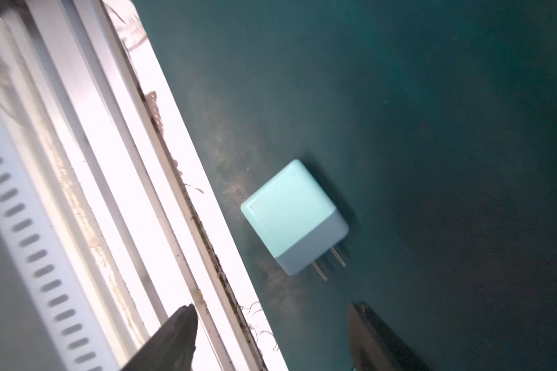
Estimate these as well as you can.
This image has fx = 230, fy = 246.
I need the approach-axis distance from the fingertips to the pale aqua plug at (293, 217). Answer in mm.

42 mm

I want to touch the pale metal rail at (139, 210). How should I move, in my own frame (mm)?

Left: 92 mm, up: 11 mm, forward: 73 mm

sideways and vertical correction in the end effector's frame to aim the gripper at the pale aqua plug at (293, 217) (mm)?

Right: 9 mm, up: 26 mm

